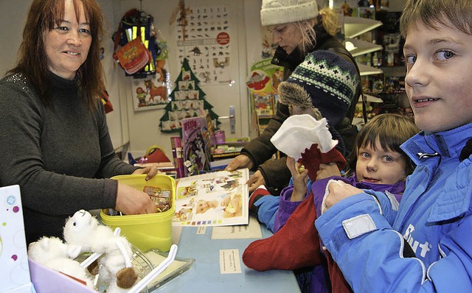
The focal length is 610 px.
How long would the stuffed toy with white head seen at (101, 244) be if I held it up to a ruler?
0.20 meters

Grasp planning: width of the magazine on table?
0.25 meters

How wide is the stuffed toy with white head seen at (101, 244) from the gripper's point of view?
0.11 meters

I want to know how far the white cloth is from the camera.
1.58 meters

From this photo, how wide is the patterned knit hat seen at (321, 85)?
0.22 meters

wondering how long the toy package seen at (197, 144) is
0.23 meters

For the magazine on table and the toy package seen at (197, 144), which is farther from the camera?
The toy package

